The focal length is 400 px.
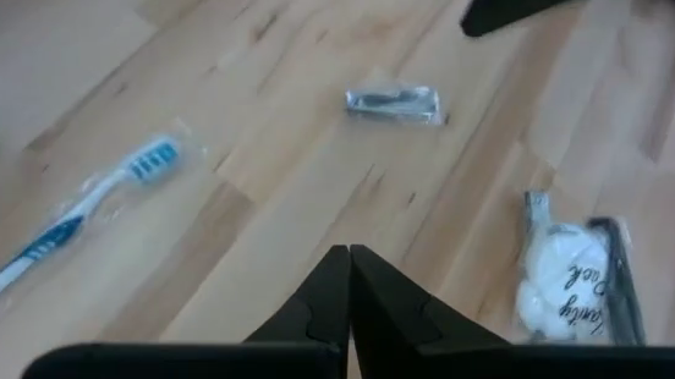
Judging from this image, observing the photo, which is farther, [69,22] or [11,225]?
[69,22]

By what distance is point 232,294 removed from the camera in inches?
9.30

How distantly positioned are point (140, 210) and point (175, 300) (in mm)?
58

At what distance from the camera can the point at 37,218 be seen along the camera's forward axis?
0.704 feet

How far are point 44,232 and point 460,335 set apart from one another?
9.20 inches

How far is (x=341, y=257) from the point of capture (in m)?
0.095

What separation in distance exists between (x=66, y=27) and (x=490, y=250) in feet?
1.088

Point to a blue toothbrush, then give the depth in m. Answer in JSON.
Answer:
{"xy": [59, 230], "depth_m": 0.210}

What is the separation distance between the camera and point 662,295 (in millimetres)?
335

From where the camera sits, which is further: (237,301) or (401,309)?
(237,301)

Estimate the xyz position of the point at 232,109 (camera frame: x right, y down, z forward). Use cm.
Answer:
(-7.2, -5.5, 26.8)

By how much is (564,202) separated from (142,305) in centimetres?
32.2

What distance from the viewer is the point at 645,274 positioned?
337 millimetres

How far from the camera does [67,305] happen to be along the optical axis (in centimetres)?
20.8

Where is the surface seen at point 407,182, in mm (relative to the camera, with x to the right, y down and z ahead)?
(51, -5, 293)

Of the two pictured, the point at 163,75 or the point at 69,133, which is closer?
the point at 69,133

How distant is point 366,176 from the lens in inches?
11.20

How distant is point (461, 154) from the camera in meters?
0.315
